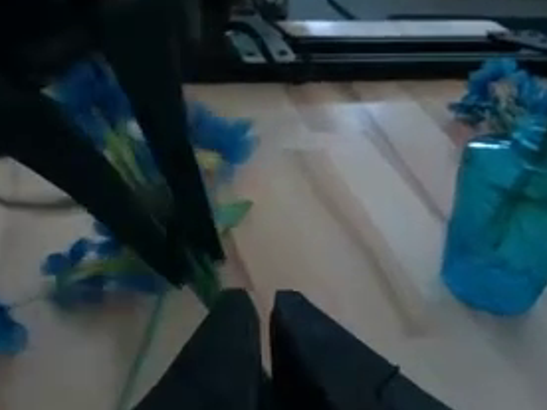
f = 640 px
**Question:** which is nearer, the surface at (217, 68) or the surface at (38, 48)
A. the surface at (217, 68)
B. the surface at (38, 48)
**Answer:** B

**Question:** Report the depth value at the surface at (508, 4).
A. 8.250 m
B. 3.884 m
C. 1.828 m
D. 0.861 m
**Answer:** B

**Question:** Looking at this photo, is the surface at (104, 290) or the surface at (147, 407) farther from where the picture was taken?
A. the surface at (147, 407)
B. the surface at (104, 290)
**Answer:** B

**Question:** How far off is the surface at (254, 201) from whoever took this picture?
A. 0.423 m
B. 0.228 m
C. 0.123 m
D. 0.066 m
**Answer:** A

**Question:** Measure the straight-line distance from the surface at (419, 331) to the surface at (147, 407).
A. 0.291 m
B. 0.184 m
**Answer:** A

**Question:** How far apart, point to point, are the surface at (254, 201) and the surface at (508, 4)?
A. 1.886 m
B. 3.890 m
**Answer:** B

